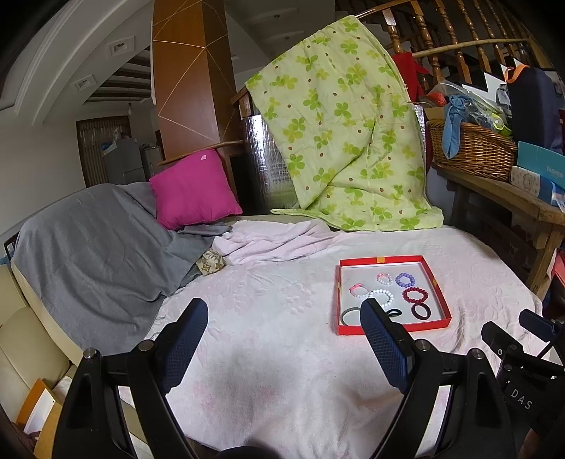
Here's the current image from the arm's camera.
Operator: Roughly how far is the spot at (296, 158) from the spot at (149, 108) in the actual scene?
[A] 277 cm
[B] 164 cm
[C] 468 cm
[D] 97 cm
Robot: [C]
Operator: Give me the depth of the spot at (309, 85).
[A] 439 cm
[B] 93 cm
[C] 955 cm
[D] 202 cm
Robot: [B]
Operator: Would you say the spot at (149, 108) or the spot at (227, 396) is farther from the camera?
[A] the spot at (227, 396)
[B] the spot at (149, 108)
Robot: [B]
Operator: How far apart are the spot at (309, 85) and the spot at (335, 212) in real space, point to point?
[A] 37 cm
[B] 70 cm
Robot: [B]
Operator: need distance the spot at (167, 165) to the spot at (227, 396)
[A] 79 cm
[B] 169 cm
[C] 54 cm
[D] 116 cm
Robot: [D]
Operator: Give me the range from the camera to the spot at (296, 158).
[A] 108 cm
[B] 263 cm
[C] 169 cm
[D] 409 cm
Robot: [A]
Operator: Determine whether the spot at (167, 165) or the spot at (388, 80) is closer to the camera.
[A] the spot at (388, 80)
[B] the spot at (167, 165)
Robot: [A]
